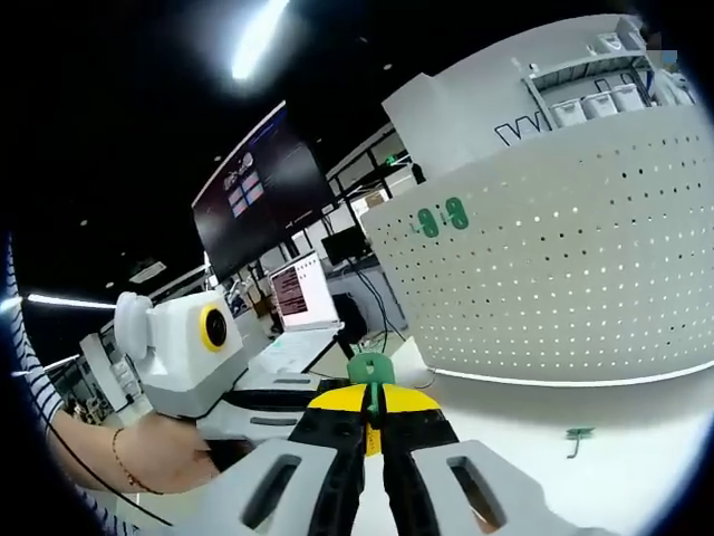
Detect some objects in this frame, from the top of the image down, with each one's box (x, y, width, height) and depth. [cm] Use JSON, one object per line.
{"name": "large black monitor", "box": [193, 103, 141, 177], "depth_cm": 57.0}
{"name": "small black monitor", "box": [322, 226, 48, 40], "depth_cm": 291.5}
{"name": "laptop", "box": [257, 251, 85, 122], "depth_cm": 77.1}
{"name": "black office chair", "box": [332, 294, 35, 63], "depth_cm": 267.3}

